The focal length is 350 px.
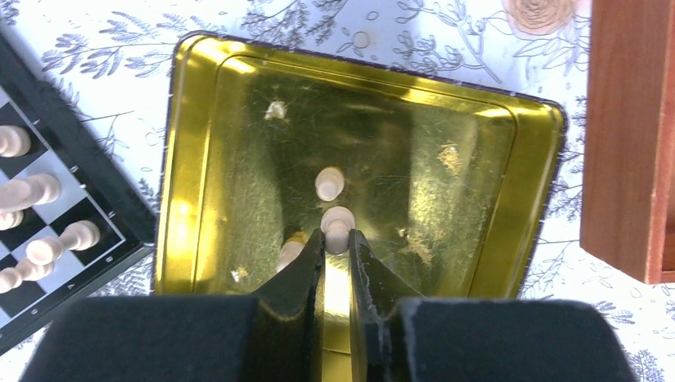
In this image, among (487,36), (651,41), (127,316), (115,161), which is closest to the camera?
(127,316)

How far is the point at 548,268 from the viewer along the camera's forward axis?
210mm

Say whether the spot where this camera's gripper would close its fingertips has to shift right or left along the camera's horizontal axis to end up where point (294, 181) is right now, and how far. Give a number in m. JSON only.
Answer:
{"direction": "left", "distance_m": 0.026}

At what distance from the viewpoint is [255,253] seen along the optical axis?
0.697 ft

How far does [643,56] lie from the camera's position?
15.1 centimetres

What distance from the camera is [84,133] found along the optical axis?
7.88 inches

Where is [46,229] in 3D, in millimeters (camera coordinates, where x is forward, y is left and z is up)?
(200, 173, -20)

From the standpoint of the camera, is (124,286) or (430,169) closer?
(430,169)

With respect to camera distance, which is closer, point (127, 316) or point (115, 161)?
point (127, 316)

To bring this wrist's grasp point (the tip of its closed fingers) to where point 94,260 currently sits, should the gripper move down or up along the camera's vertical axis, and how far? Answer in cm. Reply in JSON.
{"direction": "down", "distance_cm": 2.1}

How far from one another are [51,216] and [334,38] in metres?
0.193

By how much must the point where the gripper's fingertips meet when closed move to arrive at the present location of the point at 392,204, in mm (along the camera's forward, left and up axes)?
(53, -31, 12)

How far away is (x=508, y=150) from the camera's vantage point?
0.193 metres

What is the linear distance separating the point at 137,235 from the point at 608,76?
0.881 ft

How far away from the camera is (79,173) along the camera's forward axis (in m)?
0.192

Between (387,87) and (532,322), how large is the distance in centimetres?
17.1

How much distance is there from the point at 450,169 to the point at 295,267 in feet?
0.426

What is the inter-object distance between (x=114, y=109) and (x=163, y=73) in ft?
0.123

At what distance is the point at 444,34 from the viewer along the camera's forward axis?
18.6 centimetres

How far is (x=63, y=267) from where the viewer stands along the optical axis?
20.4 centimetres

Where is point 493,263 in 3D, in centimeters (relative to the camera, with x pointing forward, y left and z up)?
(19.1, -8.5, -3.8)

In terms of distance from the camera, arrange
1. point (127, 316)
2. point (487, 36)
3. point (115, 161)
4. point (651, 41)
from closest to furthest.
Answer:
point (127, 316), point (651, 41), point (487, 36), point (115, 161)

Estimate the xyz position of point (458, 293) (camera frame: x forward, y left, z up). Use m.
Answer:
(0.211, -0.072, -0.061)

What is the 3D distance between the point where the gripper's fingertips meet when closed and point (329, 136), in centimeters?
6.9

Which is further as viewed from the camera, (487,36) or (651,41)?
(487,36)

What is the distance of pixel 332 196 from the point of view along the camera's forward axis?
18.0 centimetres

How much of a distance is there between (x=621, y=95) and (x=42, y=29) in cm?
31.0
